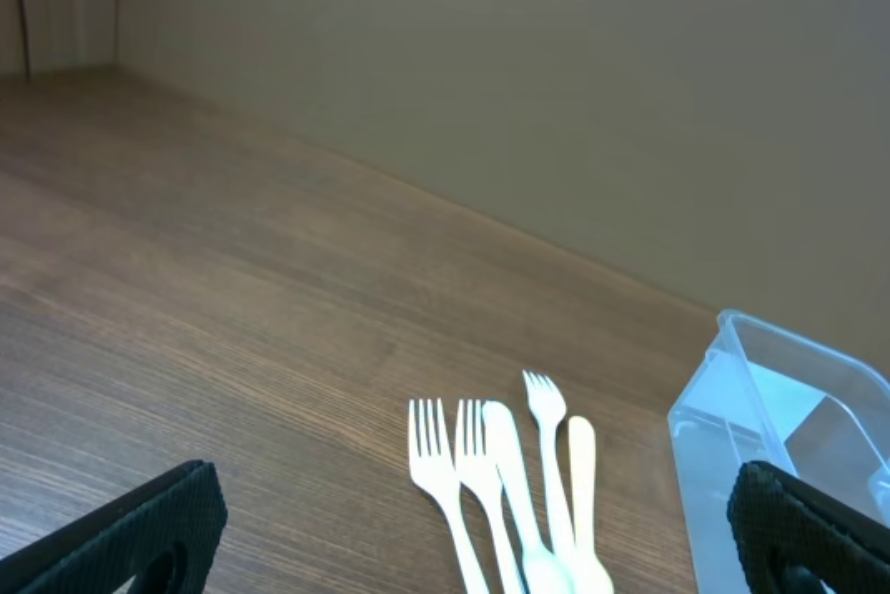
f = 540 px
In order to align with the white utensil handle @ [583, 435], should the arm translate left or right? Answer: right
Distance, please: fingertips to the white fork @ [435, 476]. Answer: 22 cm
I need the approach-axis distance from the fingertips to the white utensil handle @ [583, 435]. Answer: 22 cm
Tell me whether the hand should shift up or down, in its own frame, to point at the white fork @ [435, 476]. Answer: down
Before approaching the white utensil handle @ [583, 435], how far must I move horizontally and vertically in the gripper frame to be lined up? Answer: 7 cm to the right, 17 cm down
